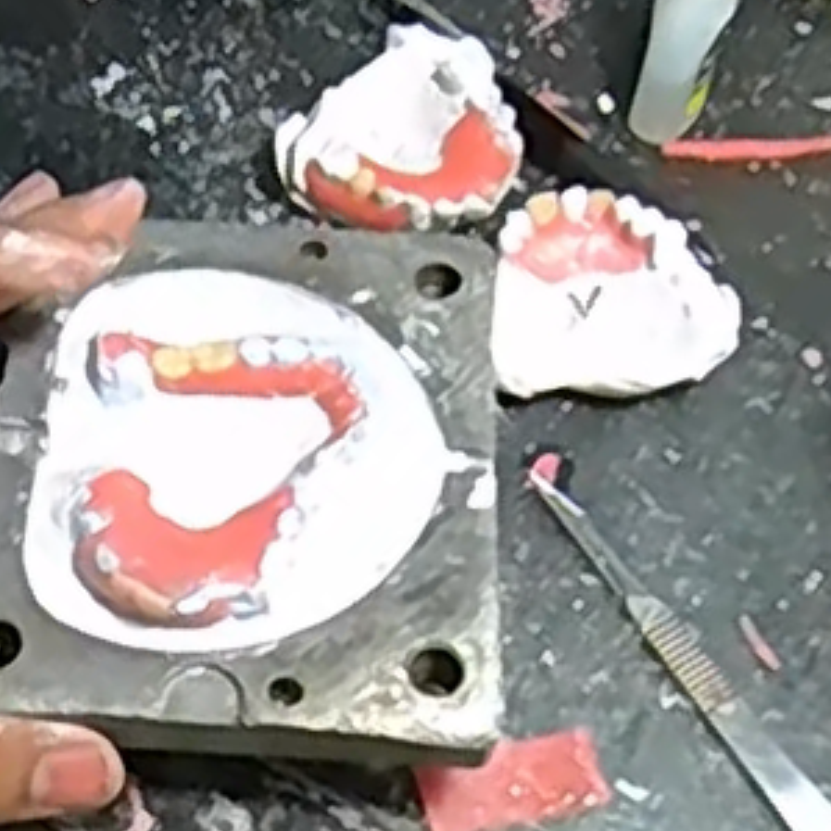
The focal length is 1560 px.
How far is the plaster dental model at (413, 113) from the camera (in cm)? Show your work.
Opposite edges: (273, 142), (523, 141)
Physical span ≈ 6.9 cm
Span in pixels = √((523 - 273)² + (142 - 141)²) = 250 px
Depth = focal length · physical span / span in pixels = 1560 · 6.9 / 250 = 43.1 cm
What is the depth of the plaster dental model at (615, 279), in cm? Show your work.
Opposite edges: (492, 306), (741, 306)
Physical span ≈ 6.4 cm
Span in pixels = 741 - 492 = 249 px
Depth = focal length · physical span / span in pixels = 1560 · 6.4 / 249 = 40.1 cm
